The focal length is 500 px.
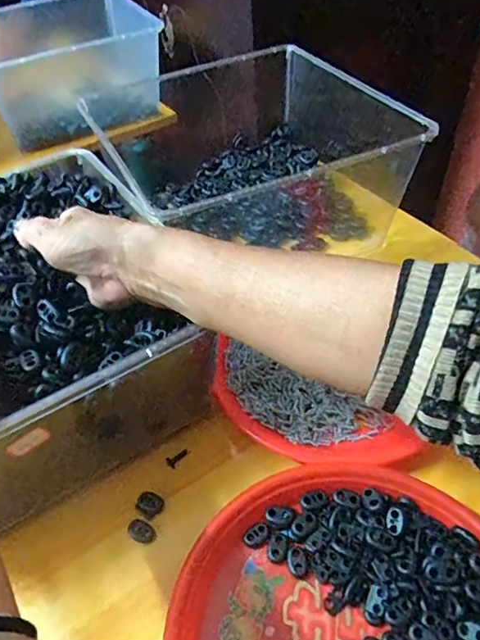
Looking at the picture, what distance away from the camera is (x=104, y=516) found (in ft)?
1.290

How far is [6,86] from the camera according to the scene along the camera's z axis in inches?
36.56

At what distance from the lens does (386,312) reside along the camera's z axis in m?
0.249

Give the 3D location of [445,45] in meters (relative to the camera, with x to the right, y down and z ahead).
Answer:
(0.418, -0.559, 1.065)

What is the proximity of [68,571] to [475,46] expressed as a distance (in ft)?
3.835

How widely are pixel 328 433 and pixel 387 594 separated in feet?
0.434

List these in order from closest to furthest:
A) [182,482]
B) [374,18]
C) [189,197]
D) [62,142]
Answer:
[182,482]
[189,197]
[62,142]
[374,18]

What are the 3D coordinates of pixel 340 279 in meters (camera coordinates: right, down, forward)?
(0.053, -0.021, 0.269)

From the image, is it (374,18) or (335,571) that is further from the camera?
(374,18)

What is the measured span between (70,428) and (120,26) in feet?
2.767

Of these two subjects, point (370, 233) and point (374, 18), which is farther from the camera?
point (374, 18)

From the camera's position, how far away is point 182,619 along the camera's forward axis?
12.45 inches

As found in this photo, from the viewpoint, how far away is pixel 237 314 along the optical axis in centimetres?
29.7

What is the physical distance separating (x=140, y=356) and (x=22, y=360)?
83 millimetres

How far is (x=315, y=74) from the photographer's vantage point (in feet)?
2.284

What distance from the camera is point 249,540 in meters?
0.366

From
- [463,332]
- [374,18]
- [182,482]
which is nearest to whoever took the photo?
[463,332]

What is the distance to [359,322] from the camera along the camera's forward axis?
0.839 ft

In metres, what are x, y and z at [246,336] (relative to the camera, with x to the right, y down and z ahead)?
(0.003, 0.010, 0.304)

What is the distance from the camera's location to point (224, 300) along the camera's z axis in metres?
0.298

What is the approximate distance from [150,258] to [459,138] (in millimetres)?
1148

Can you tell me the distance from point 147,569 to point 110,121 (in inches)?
31.55

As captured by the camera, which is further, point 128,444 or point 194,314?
point 128,444
